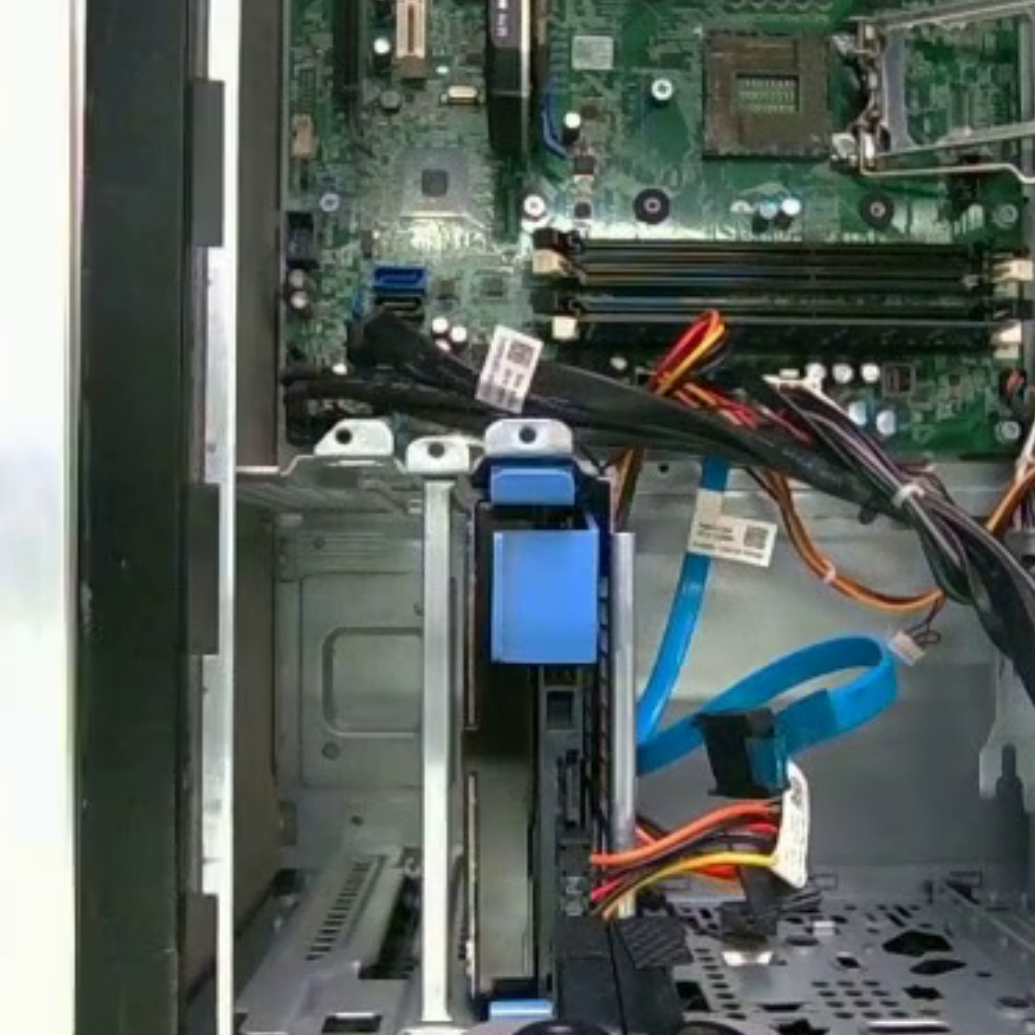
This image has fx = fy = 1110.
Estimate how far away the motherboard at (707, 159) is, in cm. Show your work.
Physical size ≈ 23.3 cm
Edges: (285, 155), (1001, 162)
Size in pixels = √((1001 − 285)² + (162 − 155)²) = 716 px
Distance from the camera = focal length × physical size ÷ size in pixels = 1110 × 23.3 ÷ 716 = 36.1 cm
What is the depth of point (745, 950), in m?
0.324
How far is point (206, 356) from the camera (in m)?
0.206
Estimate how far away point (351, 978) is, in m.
0.252
